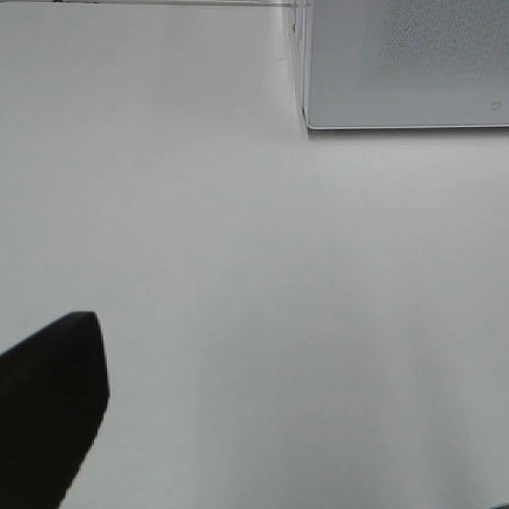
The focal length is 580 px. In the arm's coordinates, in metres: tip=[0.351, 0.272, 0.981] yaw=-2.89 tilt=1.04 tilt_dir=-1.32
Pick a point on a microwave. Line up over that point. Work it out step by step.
Microwave: pixel (496, 40)
Going straight down, the gripper lands: below the image
Offset right in the image ≈ 0.132 m
Offset up in the image ≈ 0.345 m
Image right, in the arm's axes = (cos(yaw), sin(yaw)) = (cos(-2.89), sin(-2.89)) = (-0.969, -0.249)
Image up, in the arm's axes = (-sin(yaw), cos(yaw)) = (0.249, -0.969)
Move = offset right * image right + offset up * image up = 0.132 * (-0.969, -0.249) + 0.345 * (0.249, -0.969) = (-0.042, -0.367) m
Target = tip + move = (0.351, 0.272) + (-0.042, -0.367) = (0.309, -0.095) m
Distance to move = sqrt((-0.042)^2 + (-0.367)^2) = 0.369 m
Lined up to begin with (within 0.02 m)? 0.369 >= 0.02, so no
